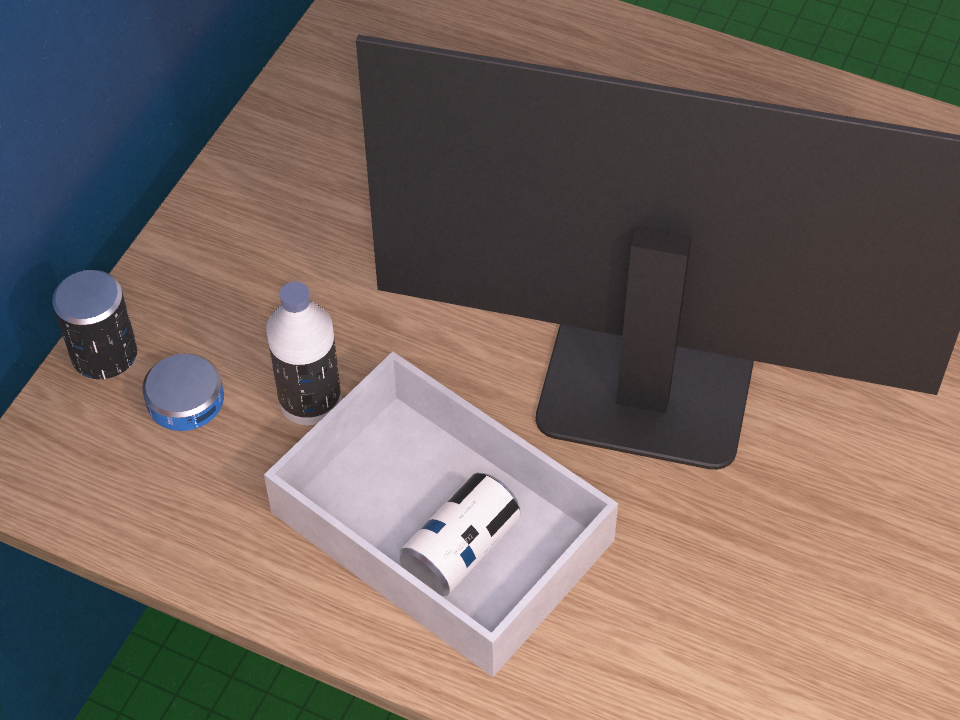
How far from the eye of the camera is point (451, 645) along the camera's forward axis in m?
1.785

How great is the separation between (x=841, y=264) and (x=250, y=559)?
668 millimetres

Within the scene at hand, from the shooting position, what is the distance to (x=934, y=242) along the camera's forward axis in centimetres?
166.0

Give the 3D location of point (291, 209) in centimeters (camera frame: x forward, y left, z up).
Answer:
(212.5, 22.4, 17.9)

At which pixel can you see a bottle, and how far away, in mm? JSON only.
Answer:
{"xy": [303, 356], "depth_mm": 1842}

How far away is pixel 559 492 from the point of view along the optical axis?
1850 mm

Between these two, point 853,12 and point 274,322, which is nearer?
point 274,322

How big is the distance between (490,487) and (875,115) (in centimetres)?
75.3

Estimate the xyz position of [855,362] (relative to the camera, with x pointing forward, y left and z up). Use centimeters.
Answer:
(183.1, -38.4, -0.3)

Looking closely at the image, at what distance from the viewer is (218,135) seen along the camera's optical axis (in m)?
2.196

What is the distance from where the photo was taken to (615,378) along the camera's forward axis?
1.966 m

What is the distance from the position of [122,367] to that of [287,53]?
1.713ft

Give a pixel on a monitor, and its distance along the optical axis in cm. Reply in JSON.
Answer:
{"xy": [661, 237], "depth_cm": 173.3}

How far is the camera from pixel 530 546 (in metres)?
1.851

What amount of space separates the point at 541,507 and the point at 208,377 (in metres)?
0.389

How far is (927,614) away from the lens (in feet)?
5.922

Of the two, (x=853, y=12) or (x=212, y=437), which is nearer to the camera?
(x=212, y=437)

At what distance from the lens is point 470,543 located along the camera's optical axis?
1.789 metres

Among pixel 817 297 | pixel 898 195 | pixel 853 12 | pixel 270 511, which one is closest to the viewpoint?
pixel 898 195
